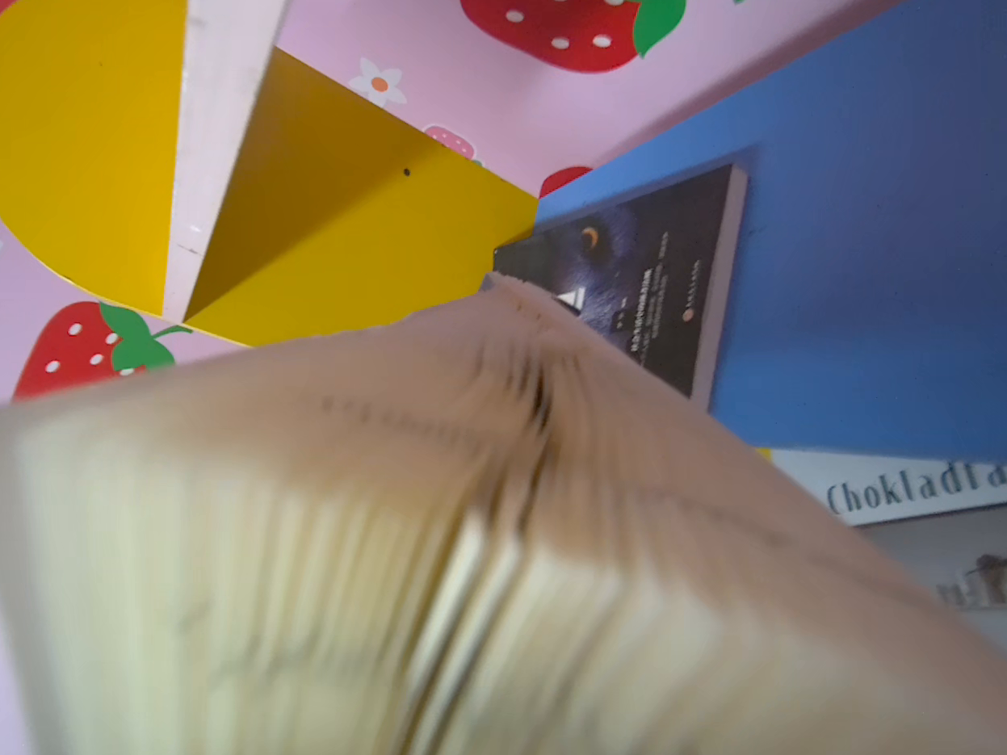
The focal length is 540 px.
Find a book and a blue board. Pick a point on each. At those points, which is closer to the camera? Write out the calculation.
Book: at (635, 265), depth ≈ 34.0 cm
Blue board: at (974, 295), depth ≈ 19.8 cm
Depths: 19.8 < 34.0
Answer: blue board
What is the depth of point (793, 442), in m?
0.242
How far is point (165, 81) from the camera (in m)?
0.359
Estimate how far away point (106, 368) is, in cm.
69.9
